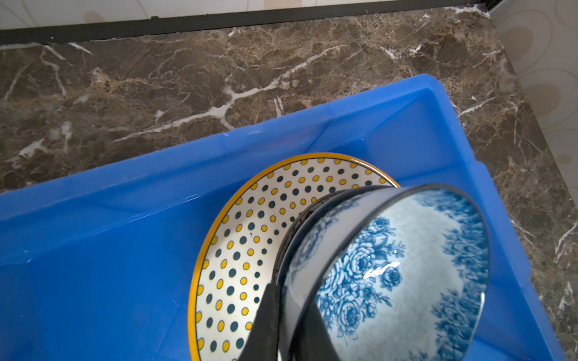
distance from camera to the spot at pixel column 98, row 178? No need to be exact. About 10 cm.
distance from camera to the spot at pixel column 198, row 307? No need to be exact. About 13 cm.
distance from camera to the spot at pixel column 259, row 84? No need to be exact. About 24 cm.
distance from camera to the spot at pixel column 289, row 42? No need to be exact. About 26 cm.
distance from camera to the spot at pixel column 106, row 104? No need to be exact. About 20 cm.
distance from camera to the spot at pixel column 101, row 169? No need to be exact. About 10 cm.
